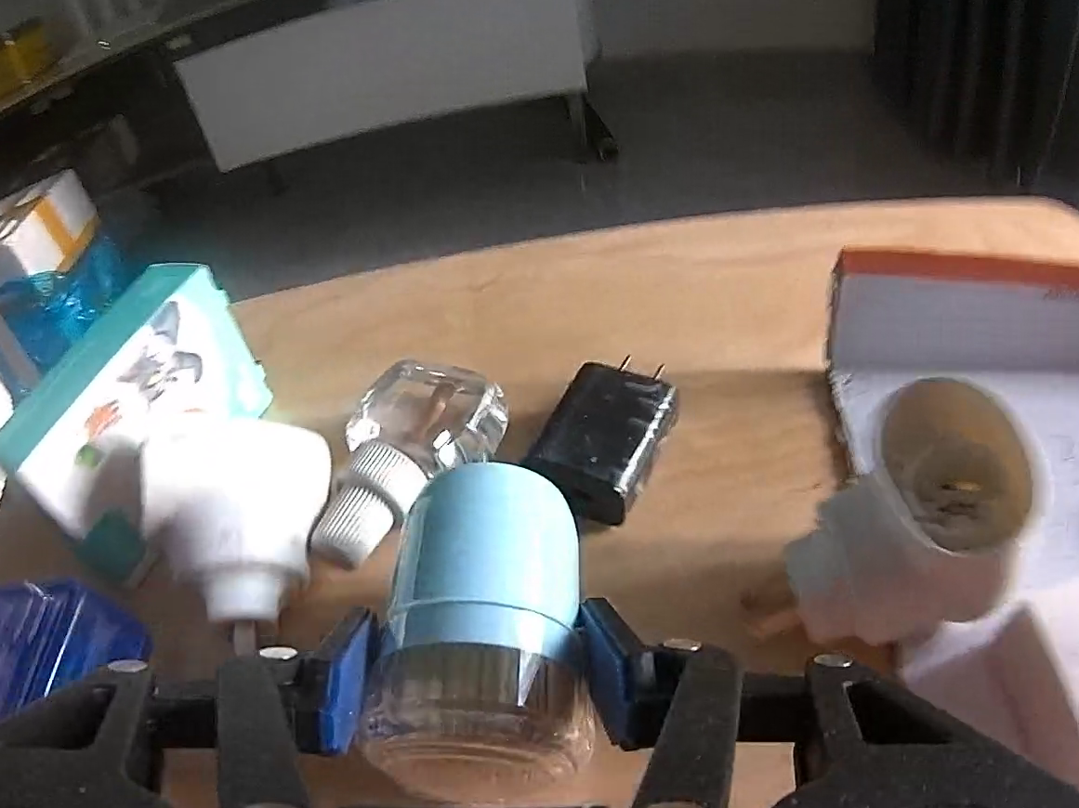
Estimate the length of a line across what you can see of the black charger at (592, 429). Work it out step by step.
Physical size ≈ 3.5 cm
Opposite edges: (555, 406), (651, 467)
Size in pixels = sqrt((651 - 555)^2 + (467 - 406)^2) = 114 px
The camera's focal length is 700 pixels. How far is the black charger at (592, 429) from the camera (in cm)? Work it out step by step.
Depth = focal length * physical size / size in pixels = 700 * 3.5 / 114 = 21.5 cm
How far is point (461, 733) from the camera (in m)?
0.109
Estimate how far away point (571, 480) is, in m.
0.198
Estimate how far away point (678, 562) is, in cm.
19.2
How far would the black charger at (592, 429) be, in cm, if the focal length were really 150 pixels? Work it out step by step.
Depth = focal length * physical size / size in pixels = 150 * 3.5 / 114 = 4.6 cm
